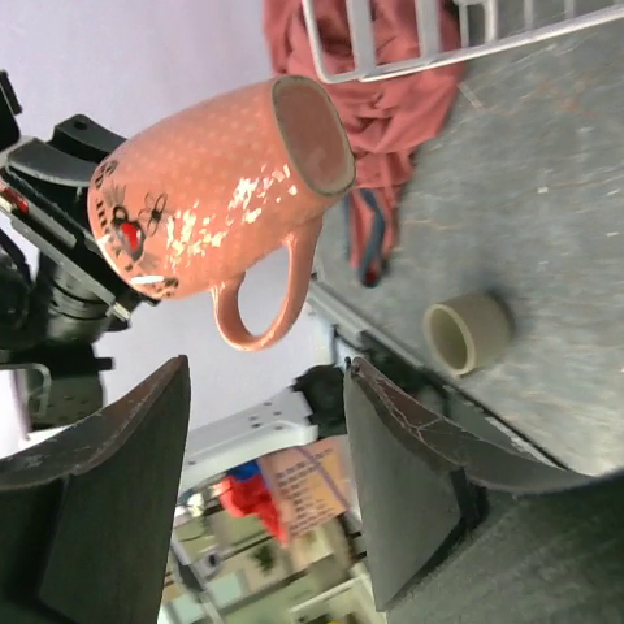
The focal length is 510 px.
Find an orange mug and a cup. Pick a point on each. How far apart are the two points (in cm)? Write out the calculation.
Orange mug: pixel (235, 178), depth ≈ 16.2 cm
Cup: pixel (469, 330), depth ≈ 42.3 cm
Gap in the image plane ≈ 18.6 cm
Depth gap = 42.3 - 16.2 = 26.1 cm
Distance = √(gap in the image plane² + depth gap²) = √(18.6² + 26.1²) = 32.0 cm
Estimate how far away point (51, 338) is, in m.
0.328
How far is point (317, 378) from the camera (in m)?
0.644
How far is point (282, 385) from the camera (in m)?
1.011
